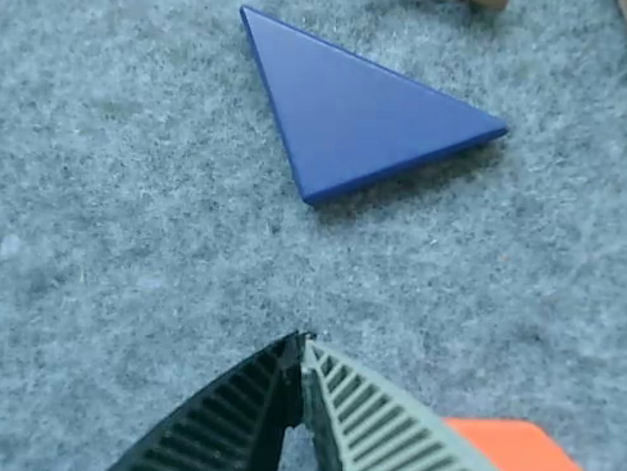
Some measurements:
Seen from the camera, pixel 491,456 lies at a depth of eleven centimetres.
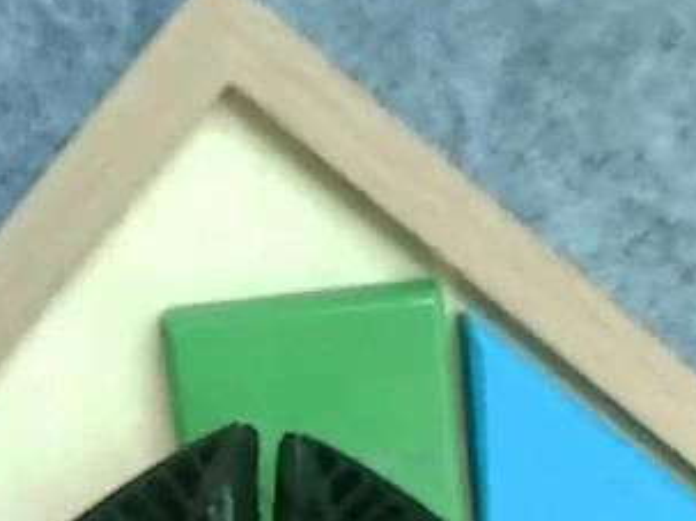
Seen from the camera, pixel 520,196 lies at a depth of fourteen centimetres.
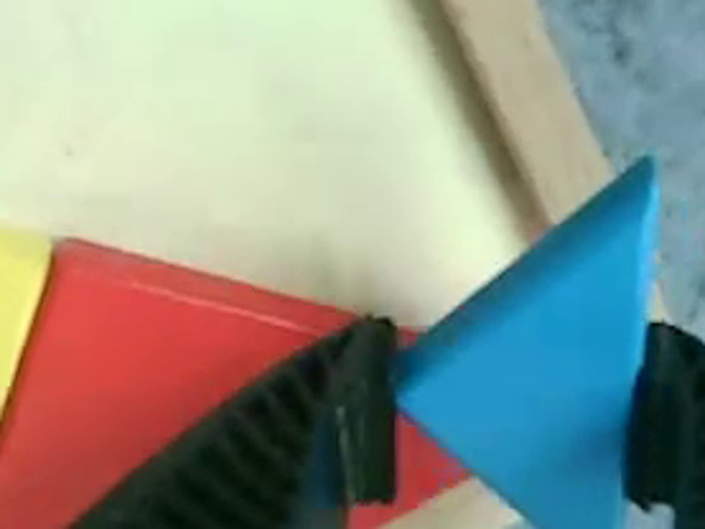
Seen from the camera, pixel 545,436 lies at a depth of twelve centimetres.
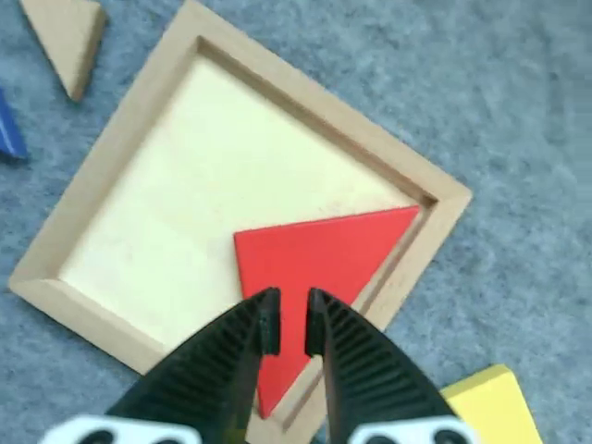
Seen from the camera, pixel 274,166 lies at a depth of fifteen centimetres.
